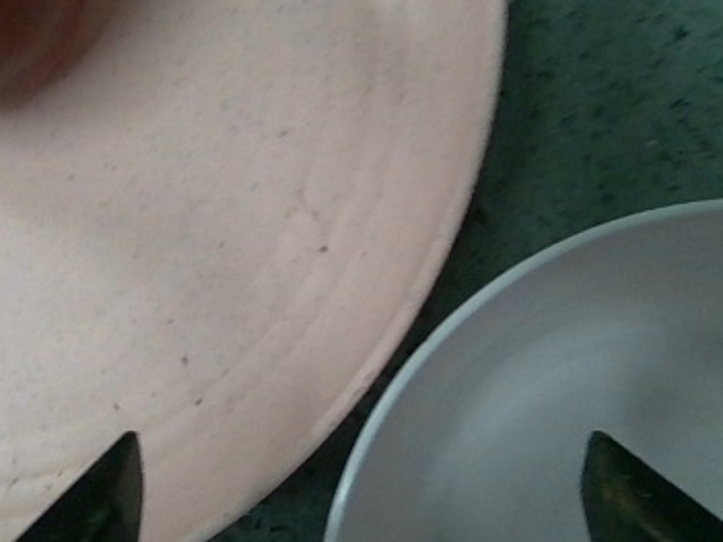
Suppose a fan blew on the plate at pixel column 139, row 240 from the side that faces away from the centre of the picture. Which way would it get pushed, left or right?
Right
Which side should I shove the plate at pixel column 139, row 240 from, right or left, so it slides out of the frame across the more distant side edge?
Left
